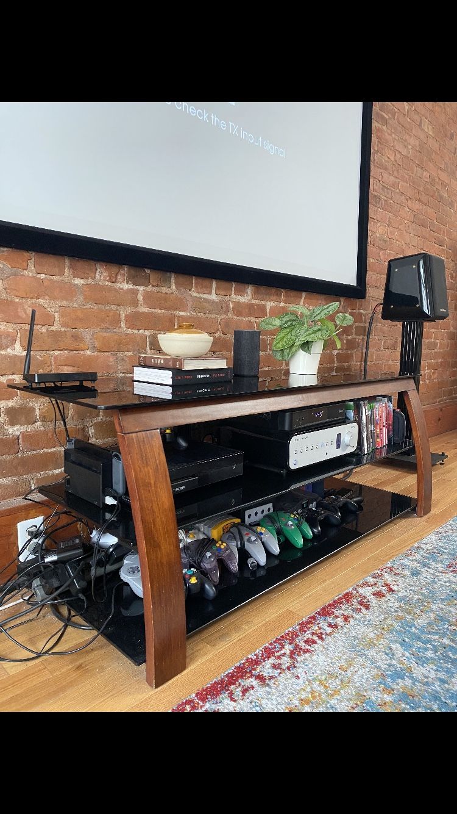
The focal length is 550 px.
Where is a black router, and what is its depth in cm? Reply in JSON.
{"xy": [56, 378], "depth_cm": 147.3}
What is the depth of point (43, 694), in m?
1.285
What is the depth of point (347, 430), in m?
1.970
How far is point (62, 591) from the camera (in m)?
1.526
